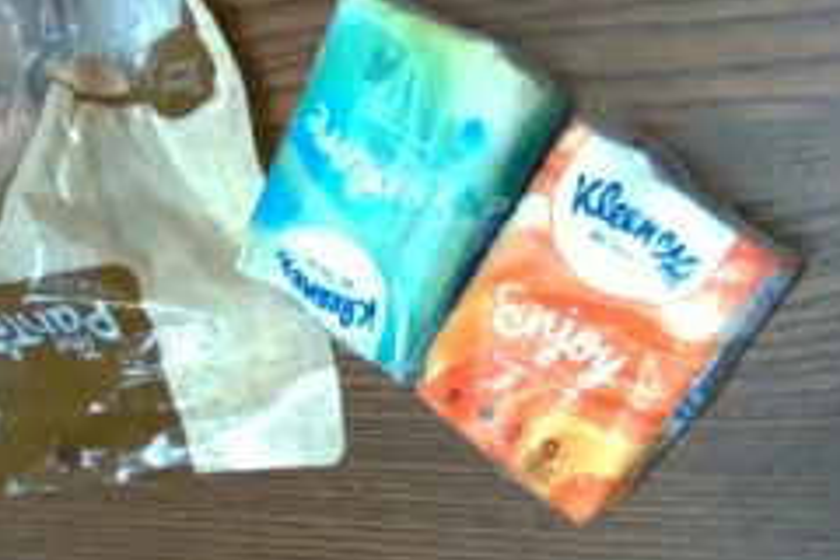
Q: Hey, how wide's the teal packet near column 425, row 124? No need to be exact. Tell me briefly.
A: About 2 inches across.
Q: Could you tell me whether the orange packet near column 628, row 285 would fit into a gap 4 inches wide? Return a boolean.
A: True
